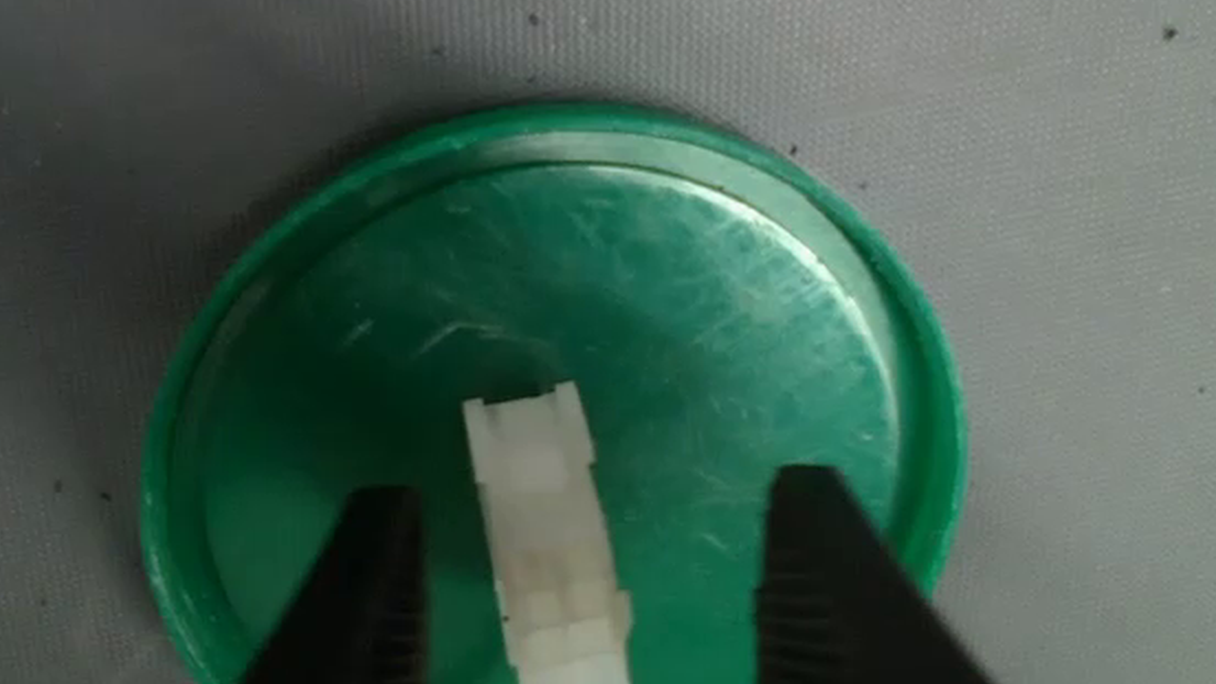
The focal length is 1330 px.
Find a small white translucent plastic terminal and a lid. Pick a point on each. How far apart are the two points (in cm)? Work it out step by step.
Small white translucent plastic terminal: pixel (546, 555), depth ≈ 13.3 cm
Lid: pixel (750, 322), depth ≈ 14.5 cm
Offset across the image ≈ 3.2 cm
Depth offset = 14.5 - 13.3 = 1.2 cm
Distance = √(offset across the image² + depth offset²) = √(3.2² + 1.2²) = 3.4 cm
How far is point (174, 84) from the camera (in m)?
0.135
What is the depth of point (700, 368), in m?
0.147
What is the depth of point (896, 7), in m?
0.139
